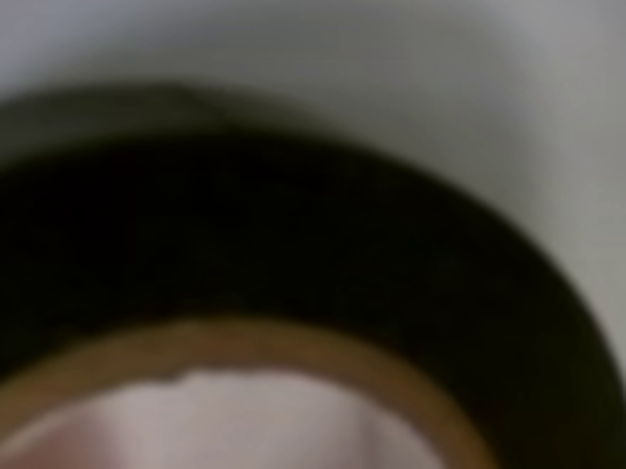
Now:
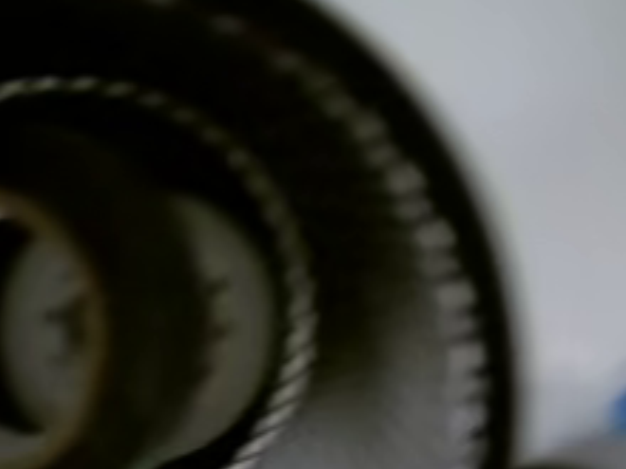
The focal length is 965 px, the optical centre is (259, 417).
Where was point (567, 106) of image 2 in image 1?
out of view
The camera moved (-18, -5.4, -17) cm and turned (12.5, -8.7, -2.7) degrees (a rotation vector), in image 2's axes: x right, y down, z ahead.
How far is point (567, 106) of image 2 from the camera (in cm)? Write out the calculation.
Same point in image 1: out of view, so can't triangulate
Depth by eye: about 18.5 cm
